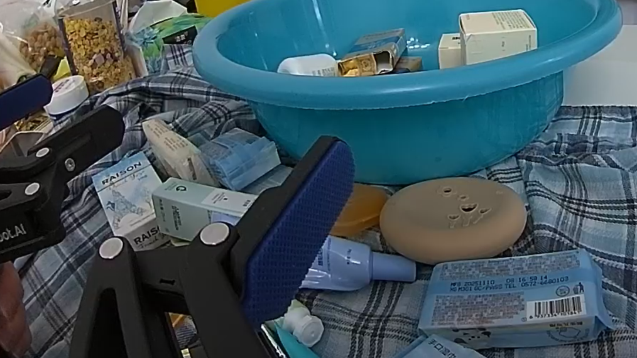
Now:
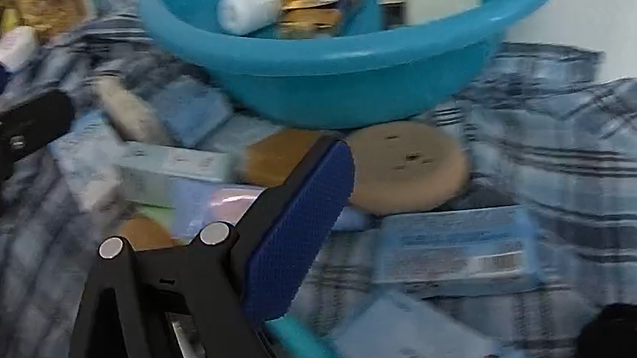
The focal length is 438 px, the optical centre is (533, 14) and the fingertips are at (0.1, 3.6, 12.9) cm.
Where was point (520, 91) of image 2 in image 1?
[582, 148]
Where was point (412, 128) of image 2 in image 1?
[469, 182]
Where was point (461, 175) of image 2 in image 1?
[519, 226]
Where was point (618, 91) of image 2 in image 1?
out of view
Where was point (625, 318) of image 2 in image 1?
out of view
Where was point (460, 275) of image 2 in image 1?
[513, 321]
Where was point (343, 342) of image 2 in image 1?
out of view
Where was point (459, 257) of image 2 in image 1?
[513, 302]
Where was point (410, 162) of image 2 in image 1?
[465, 213]
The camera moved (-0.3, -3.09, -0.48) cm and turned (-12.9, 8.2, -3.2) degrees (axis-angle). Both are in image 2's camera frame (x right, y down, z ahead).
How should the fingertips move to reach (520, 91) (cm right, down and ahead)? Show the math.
Match in image 1: (582, 148)
Lens distortion: too large to triangulate
Depth by eye ≈ 32.6 cm
Right of the camera = (x - centre x) * depth / focal length = (520 - 533) * 32.6 / 438 = -1.0 cm
Down from the camera = (y - centre y) * depth / focal length = (91 - 14) * 32.6 / 438 = 5.7 cm
From the fingertips = (right, down, depth) - fingertips = (-1.0, 5.7, 32.6) - (0.1, 3.6, 12.9) = (-1.1, 2.1, 19.7) cm
Would closing now pinch that exact spot? no
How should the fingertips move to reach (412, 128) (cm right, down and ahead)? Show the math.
Match in image 1: (469, 182)
Lens distortion: too large to triangulate
Depth by eye ≈ 26.6 cm
Right of the camera ≈ -7.8 cm
Down from the camera ≈ 7.3 cm
From the fingertips = (right, down, depth) - fingertips = (-7.8, 7.3, 26.6) - (0.1, 3.6, 12.9) = (-7.9, 3.7, 13.7) cm
Would closing now pinch that exact spot? no
